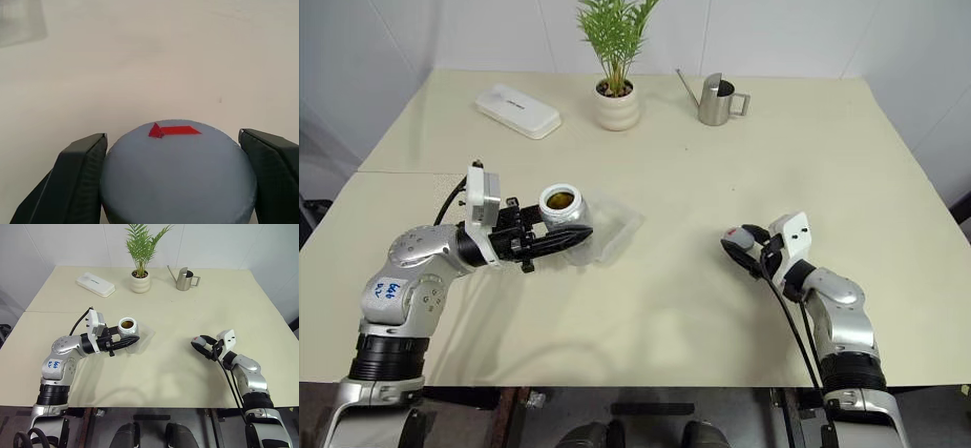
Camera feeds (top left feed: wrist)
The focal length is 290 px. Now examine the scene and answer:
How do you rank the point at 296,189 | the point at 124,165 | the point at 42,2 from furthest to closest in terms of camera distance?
the point at 42,2, the point at 124,165, the point at 296,189

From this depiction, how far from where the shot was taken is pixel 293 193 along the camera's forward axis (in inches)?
2.52

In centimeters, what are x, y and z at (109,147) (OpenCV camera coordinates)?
(-1.9, 1.6, 13.4)

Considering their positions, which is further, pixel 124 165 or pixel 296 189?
pixel 124 165

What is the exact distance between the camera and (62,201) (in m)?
0.062

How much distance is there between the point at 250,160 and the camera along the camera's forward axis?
3.49 inches

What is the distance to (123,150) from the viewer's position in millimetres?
91

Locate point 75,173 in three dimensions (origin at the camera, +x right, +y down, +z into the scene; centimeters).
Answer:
(-1.8, 1.5, 6.9)

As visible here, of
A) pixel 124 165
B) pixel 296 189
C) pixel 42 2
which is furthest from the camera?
pixel 42 2

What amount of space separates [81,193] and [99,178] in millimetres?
17

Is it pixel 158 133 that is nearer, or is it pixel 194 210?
pixel 194 210

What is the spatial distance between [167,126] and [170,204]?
0.105 feet

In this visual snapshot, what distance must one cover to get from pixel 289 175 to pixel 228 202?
0.017 m

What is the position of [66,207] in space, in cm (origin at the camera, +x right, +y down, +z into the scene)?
(-1.8, 2.0, 6.1)

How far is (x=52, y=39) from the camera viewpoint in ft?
0.757

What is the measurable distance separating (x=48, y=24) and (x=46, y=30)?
1.1 centimetres

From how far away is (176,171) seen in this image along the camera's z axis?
0.082m

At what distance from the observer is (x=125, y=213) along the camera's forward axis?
74 mm

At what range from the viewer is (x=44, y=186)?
69 millimetres

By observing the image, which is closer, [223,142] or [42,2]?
[223,142]

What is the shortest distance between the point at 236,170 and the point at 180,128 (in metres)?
0.024

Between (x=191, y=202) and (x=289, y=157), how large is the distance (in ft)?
0.088

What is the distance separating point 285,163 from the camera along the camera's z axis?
2.72 inches
